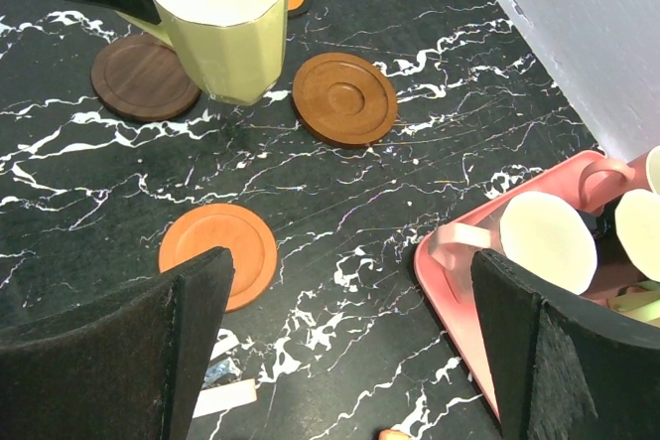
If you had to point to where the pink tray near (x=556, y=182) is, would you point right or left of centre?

right

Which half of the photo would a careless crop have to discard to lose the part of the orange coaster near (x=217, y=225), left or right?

left

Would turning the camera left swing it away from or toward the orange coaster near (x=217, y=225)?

toward

